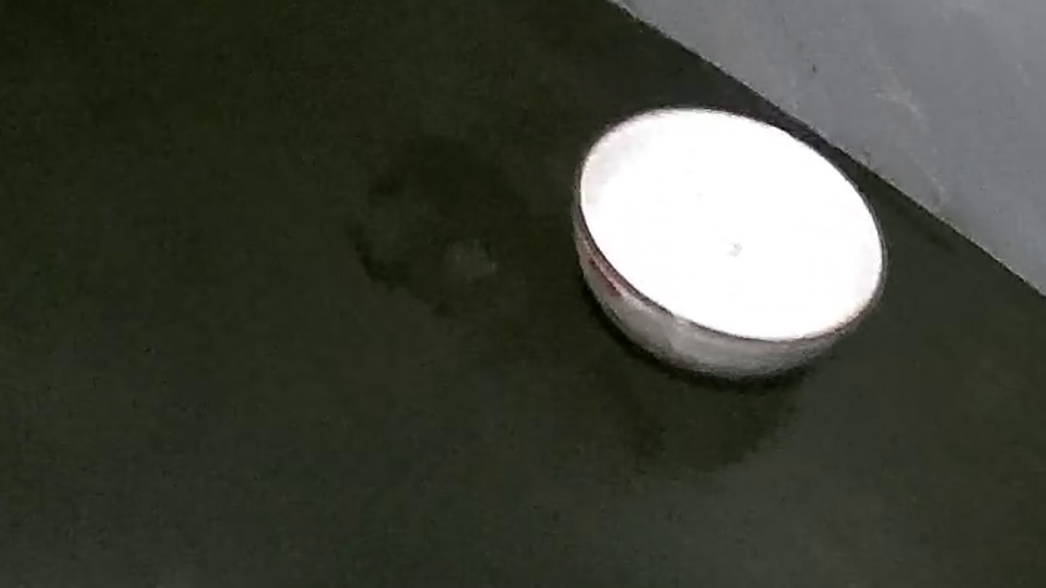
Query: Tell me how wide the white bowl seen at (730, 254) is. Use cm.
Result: Approximately 8.8 centimeters.
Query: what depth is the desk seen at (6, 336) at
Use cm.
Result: Approximately 25.6 centimeters.
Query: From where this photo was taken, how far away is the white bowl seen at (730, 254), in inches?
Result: Approximately 12.5 inches.
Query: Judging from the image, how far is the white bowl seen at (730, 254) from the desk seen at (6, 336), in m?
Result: Approximately 0.207 meters.
